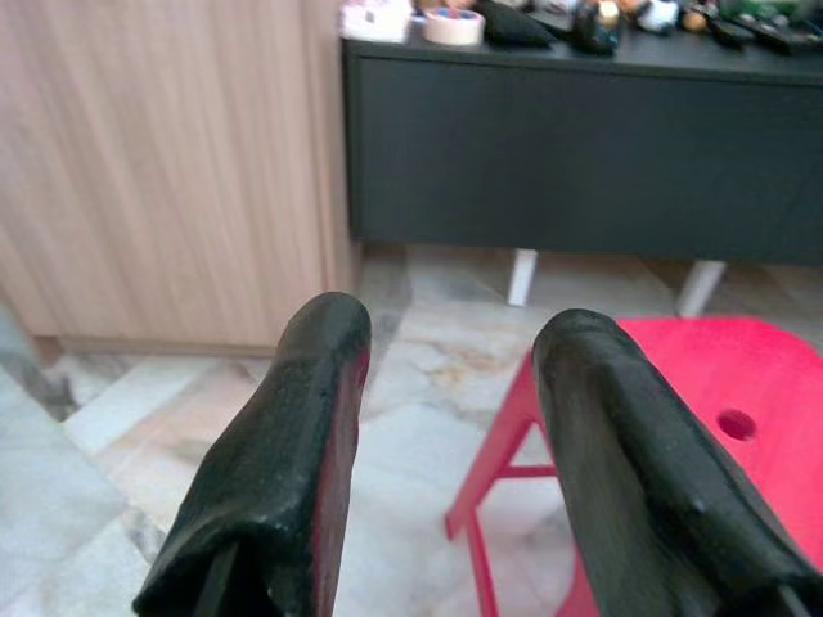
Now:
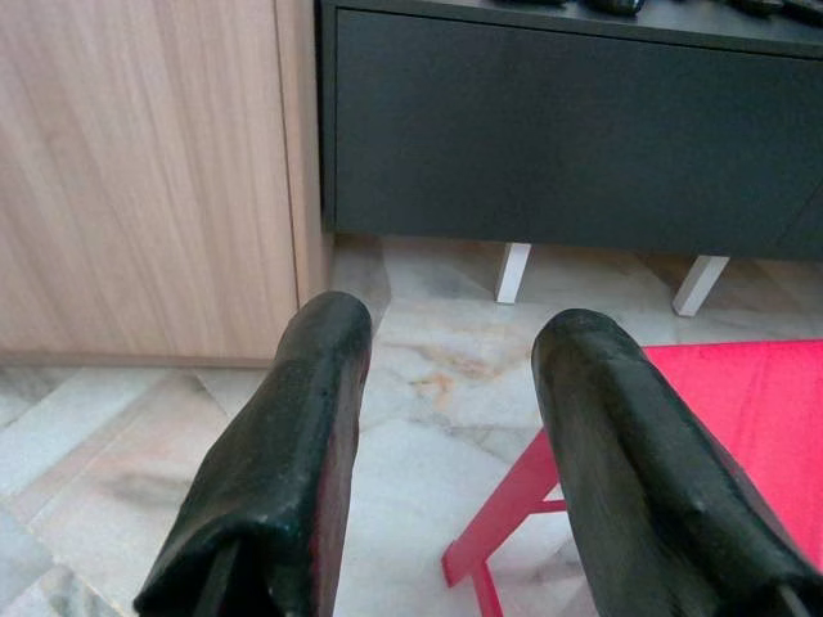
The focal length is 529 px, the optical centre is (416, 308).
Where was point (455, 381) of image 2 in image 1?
[466, 372]
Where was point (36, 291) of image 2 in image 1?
[118, 287]
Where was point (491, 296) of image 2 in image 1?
[502, 298]
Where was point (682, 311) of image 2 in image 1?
[683, 313]
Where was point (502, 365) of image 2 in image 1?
[509, 360]
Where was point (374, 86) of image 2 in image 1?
[392, 118]
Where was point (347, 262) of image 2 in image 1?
[374, 268]
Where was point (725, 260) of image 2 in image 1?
[722, 265]
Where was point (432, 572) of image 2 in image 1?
[435, 528]
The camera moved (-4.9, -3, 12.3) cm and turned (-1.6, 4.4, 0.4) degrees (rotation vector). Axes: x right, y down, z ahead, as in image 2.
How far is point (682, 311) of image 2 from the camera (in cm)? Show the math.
Match in image 1: (683, 313)
Lens distortion: small
With the camera's turn undone = (683, 313) rotated by (1.6, -4.4, -0.4) degrees = (634, 297)
Shift in x = 634 − 682 = -48 px
Pixels from centre = 634 − 416 = 218 px
Depth = (focal length × move right − pixels from centre × move ahead) ÷ shift = (529 × (-4.9) − 218 × 12.3) ÷ (-48) = (-2592.1 − 2681.4) ÷ (-48) = -5273.5 ÷ (-48) = 109.9 cm
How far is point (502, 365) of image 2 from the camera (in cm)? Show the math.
Match in image 1: (509, 360)
Lens distortion: small
With the camera's turn undone = (509, 360) rotated by (1.6, -4.4, -0.4) degrees = (468, 344)
Shift in x = 468 − 502 = -34 px
Pixels from centre = 468 − 416 = 52 px
Depth = (focal length × move right − pixels from centre × move ahead) ÷ shift = (529 × (-4.9) − 52 × 12.3) ÷ (-34) = (-2592.1 − 639.6) ÷ (-34) = -3231.7 ÷ (-34) = 95.0 cm
